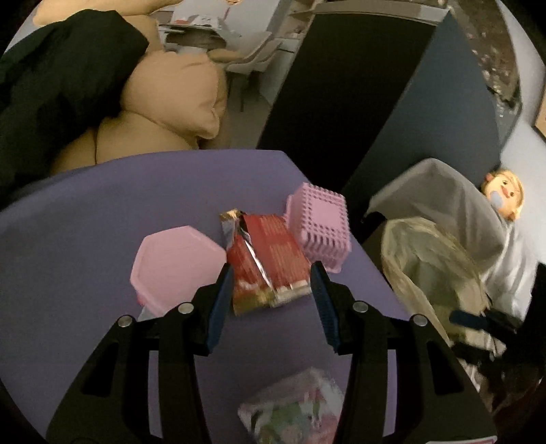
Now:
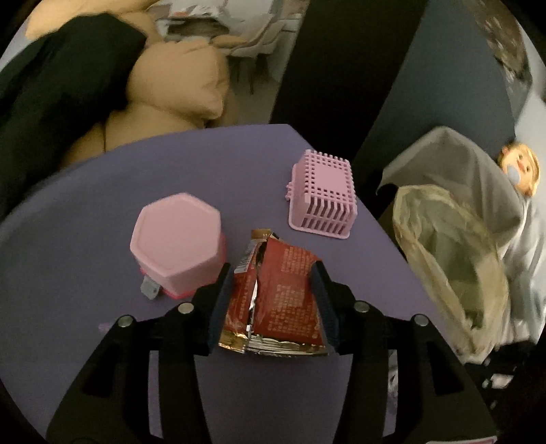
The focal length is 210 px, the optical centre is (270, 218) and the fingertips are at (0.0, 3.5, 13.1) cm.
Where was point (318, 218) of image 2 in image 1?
[313, 254]
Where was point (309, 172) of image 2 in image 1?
[306, 207]
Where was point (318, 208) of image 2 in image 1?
[314, 244]
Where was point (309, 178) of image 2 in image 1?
[306, 213]
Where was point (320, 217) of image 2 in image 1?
[315, 253]
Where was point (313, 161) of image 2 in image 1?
[310, 195]
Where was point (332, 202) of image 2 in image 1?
[327, 238]
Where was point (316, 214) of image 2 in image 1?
[311, 250]
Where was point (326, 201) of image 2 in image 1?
[322, 238]
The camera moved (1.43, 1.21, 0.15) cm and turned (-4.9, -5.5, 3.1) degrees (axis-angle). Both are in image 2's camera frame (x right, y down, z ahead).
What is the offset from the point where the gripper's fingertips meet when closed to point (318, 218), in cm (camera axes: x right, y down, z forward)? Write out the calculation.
Match in image 1: (313, 254)
Lens distortion: small
Without the rotation = (313, 254) rotated by (4.9, 5.5, -3.1) degrees = (335, 233)
Disparity in x = 335 − 318 = 17 px
Pixels from centre = 335 − 270 = 65 px
Depth = (focal length × move right − pixels from centre × move ahead) / disparity = (210 × 1.43 − 65 × 0.15) / 17 = (300.3 − 9.75) / 17 = 290.55 / 17 = 17.1 cm
Right of the camera = (x − centre x) × depth / focal length = (318 − 270) × 17.1 / 210 = 3.9 cm
Down from the camera = (y − centre y) × depth / focal length = (218 − 218) × 17.1 / 210 = 0.0 cm
Offset = (right, down, depth) − fingertips = (3.9, 0.0, 17.1) − (0.0, 3.5, 13.1) = (3.9, -3.5, 4.0) cm
If I closed now, would that point be between the fingertips? no
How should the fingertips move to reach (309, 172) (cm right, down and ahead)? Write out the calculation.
Match in image 1: (306, 207)
Lens distortion: small
Without the rotation = (306, 207) rotated by (4.9, 5.5, -3.1) degrees = (326, 186)
Disparity in x = 326 − 309 = 17 px
Pixels from centre = 326 − 270 = 56 px
Depth = (focal length × move right − pixels from centre × move ahead) / disparity = (210 × 1.43 − 56 × 0.15) / 17 = (300.3 − 8.4) / 17 = 291.9 / 17 = 17.2 cm
Right of the camera = (x − centre x) × depth / focal length = (309 − 270) × 17.2 / 210 = 3.2 cm
Down from the camera = (y − centre y) × depth / focal length = (172 − 218) × 17.2 / 210 = -3.8 cm
Offset = (right, down, depth) − fingertips = (3.2, -3.8, 17.2) − (0.0, 3.5, 13.1) = (3.2, -7.3, 4.1) cm
If I closed now, would that point be between the fingertips? no
